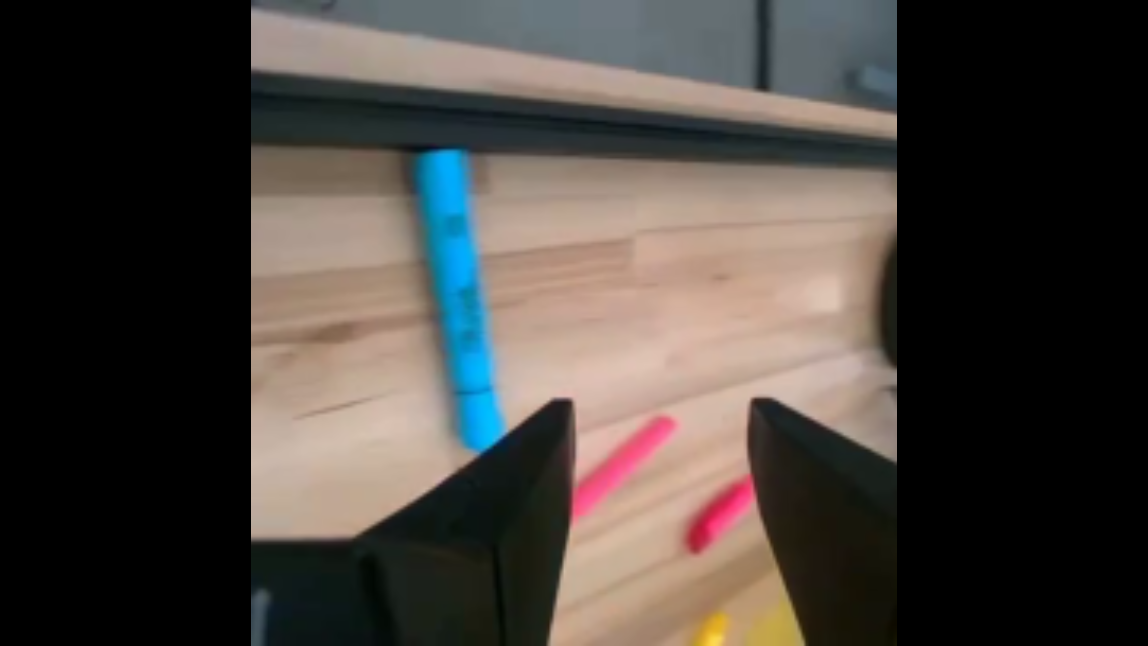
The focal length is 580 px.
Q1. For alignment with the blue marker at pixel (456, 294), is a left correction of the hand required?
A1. yes

